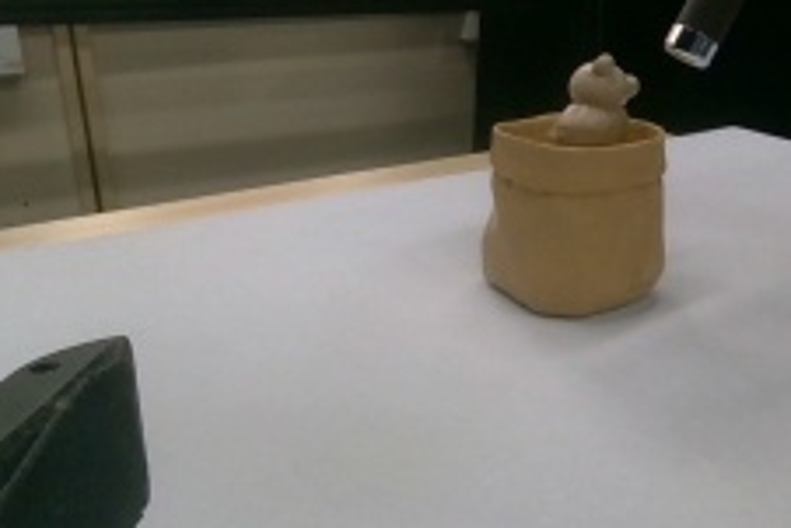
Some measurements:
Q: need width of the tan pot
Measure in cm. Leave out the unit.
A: 7.4
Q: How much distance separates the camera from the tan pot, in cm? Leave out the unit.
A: 32.0
